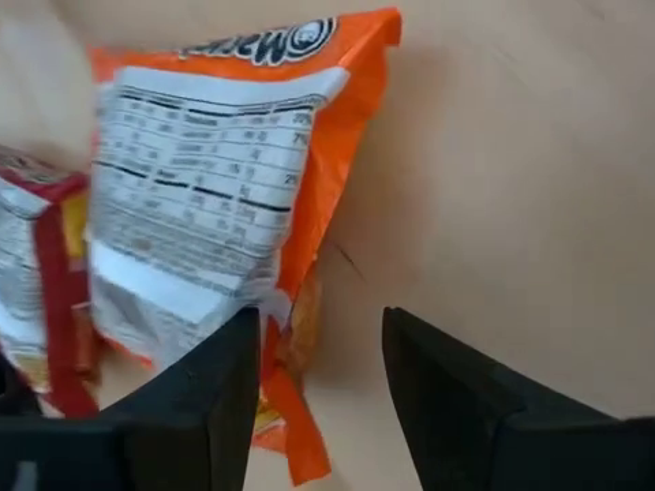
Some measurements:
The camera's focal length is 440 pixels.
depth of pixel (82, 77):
19.1 centimetres
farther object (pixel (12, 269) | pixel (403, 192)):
Pixel (12, 269)
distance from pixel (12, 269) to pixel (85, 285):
3.3 centimetres
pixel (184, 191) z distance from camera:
11.3 centimetres
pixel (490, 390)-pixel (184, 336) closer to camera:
Pixel (490, 390)
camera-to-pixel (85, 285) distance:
17.0 centimetres
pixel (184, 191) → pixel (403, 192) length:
5.7 centimetres
